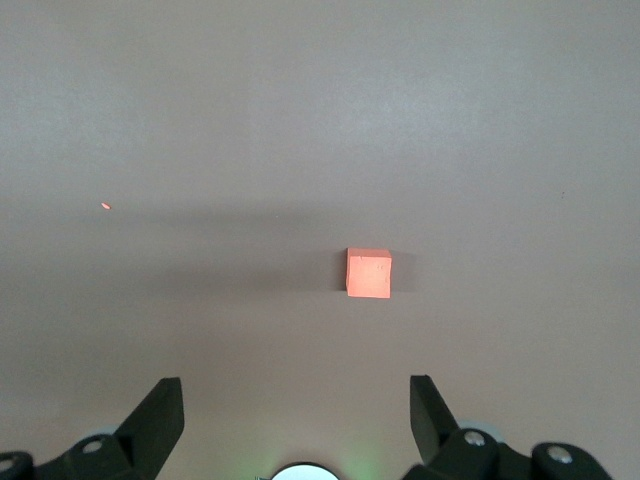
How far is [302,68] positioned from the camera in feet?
1.787

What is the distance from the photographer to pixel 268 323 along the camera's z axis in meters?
0.637

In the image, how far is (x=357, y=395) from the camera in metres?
0.662

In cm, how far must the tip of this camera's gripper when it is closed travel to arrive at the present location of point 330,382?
52.7

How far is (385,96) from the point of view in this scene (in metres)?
0.549

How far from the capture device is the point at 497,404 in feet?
2.151

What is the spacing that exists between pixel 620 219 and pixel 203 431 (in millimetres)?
768

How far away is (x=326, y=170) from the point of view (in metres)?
0.577

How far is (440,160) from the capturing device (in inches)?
22.34

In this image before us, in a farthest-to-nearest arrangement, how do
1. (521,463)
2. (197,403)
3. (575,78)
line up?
(197,403)
(575,78)
(521,463)

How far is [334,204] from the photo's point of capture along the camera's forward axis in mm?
589

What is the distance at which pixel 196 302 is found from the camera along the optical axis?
633mm

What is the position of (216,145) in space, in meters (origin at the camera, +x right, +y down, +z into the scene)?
(-0.158, -0.143, 0.574)

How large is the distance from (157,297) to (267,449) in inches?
13.26

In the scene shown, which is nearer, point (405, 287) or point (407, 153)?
point (407, 153)

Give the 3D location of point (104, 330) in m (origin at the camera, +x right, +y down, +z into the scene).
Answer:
(-0.370, 0.151, 0.651)

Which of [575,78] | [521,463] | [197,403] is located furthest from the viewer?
[197,403]

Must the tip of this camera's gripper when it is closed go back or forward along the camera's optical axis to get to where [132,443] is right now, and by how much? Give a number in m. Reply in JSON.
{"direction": "back", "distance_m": 0.051}

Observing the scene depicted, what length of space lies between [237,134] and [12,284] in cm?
45.8

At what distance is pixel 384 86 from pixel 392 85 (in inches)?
0.45

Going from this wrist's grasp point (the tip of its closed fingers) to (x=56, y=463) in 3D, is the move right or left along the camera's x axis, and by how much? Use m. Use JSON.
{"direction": "left", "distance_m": 0.062}

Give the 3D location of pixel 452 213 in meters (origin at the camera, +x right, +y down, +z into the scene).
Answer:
(0.197, -0.042, 0.585)

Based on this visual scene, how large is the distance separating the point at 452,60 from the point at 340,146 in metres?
0.194

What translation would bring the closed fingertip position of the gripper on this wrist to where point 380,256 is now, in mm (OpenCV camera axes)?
(94, -38, 394)

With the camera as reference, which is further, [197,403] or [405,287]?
[197,403]

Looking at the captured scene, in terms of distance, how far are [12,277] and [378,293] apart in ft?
1.964
